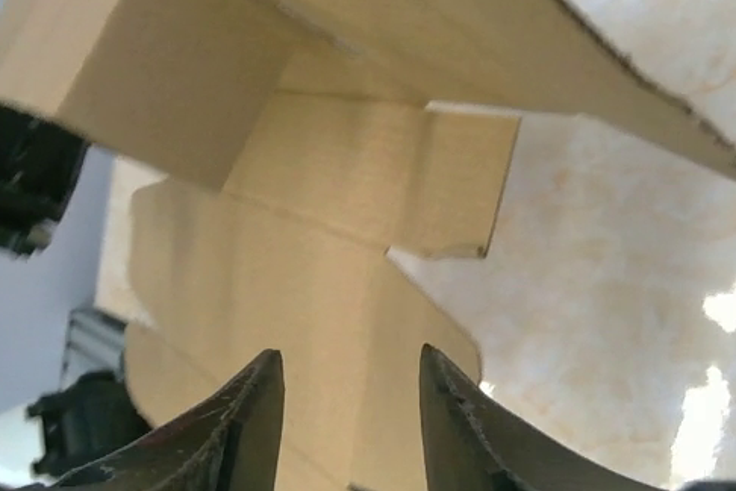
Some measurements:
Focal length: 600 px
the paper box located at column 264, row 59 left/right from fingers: 0.02 m left.
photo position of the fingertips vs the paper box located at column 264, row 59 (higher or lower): Lower.
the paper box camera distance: 0.15 m.
